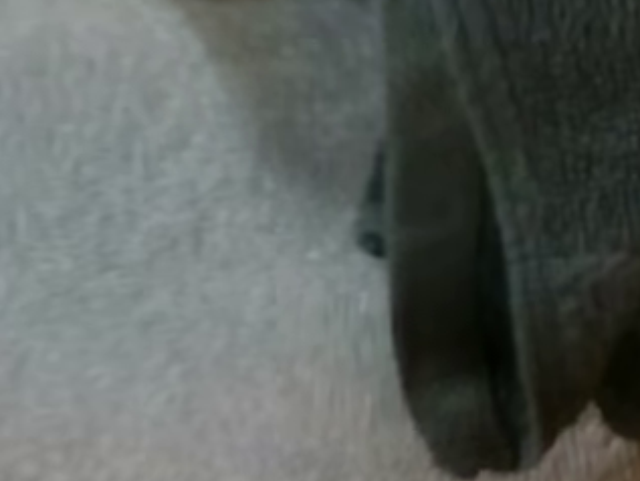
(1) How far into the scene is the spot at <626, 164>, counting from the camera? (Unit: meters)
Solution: About 0.193 m from the camera.
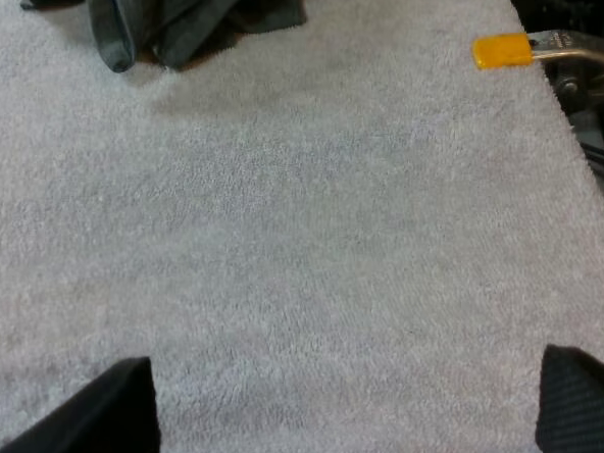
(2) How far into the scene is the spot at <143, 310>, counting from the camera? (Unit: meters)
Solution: About 0.291 m from the camera.
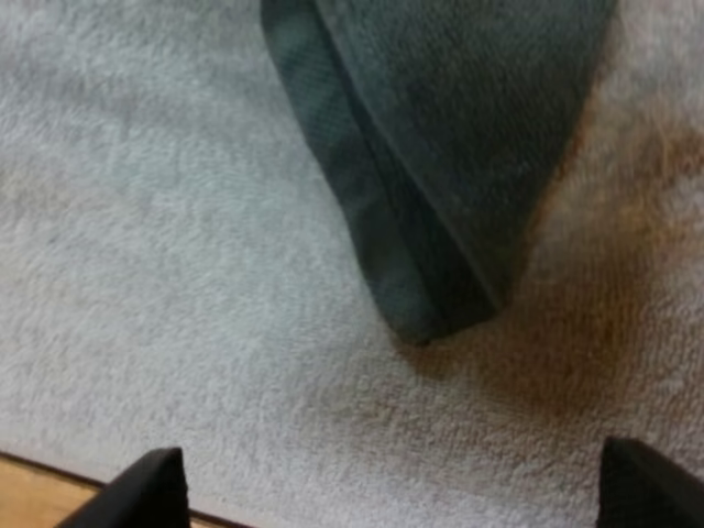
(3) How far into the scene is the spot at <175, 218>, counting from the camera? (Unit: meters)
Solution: About 0.253 m from the camera.
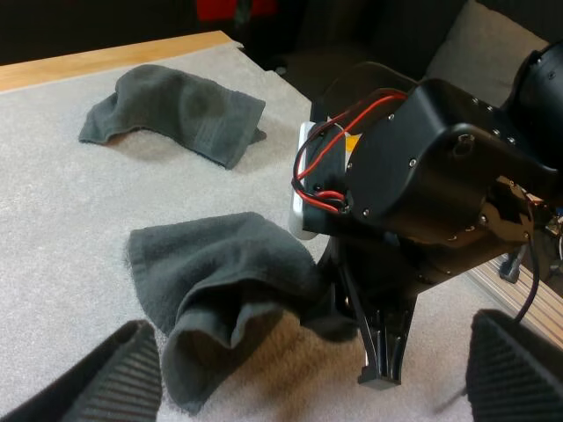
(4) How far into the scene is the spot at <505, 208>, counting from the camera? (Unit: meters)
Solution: About 0.267 m from the camera.
